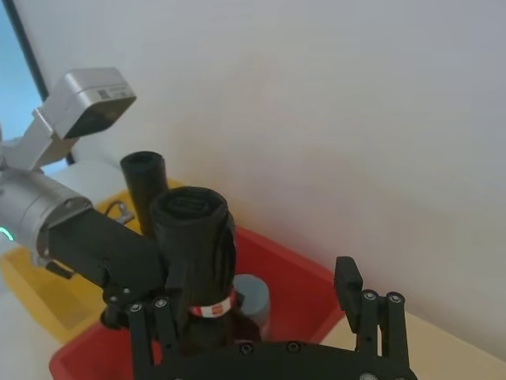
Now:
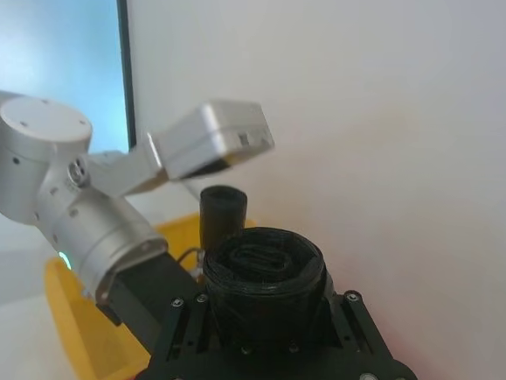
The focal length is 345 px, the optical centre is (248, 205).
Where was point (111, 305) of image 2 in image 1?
[55, 259]
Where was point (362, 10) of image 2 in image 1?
out of view
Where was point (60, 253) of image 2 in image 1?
[0, 228]
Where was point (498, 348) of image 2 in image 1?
[374, 221]
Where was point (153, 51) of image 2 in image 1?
[56, 48]
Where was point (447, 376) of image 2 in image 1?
[353, 258]
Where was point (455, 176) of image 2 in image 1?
[312, 96]
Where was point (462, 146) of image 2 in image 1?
[310, 70]
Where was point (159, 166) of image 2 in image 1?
[51, 131]
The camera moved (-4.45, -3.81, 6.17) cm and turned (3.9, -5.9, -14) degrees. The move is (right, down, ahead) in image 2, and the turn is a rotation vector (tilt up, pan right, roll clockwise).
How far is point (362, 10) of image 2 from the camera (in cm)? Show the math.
In image 1: out of view, so can't triangulate
Estimated depth ≈ 29.6 cm
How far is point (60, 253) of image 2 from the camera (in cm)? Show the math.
In image 1: (0, 228)
Lens distortion: small
With the camera's turn undone = (0, 228) rotated by (-3.9, 5.9, 14) degrees = (49, 196)
Shift in y = 196 − 253 = -57 px
Pixels from centre = 196 − 205 = -9 px
Depth = (focal length × move down − pixels from centre × move ahead) ÷ shift = (345 × (-3.81) − (-9) × 6.17) ÷ (-57) = (-1314.45 − (-55.53)) ÷ (-57) = -1258.92 ÷ (-57) = 22.1 cm
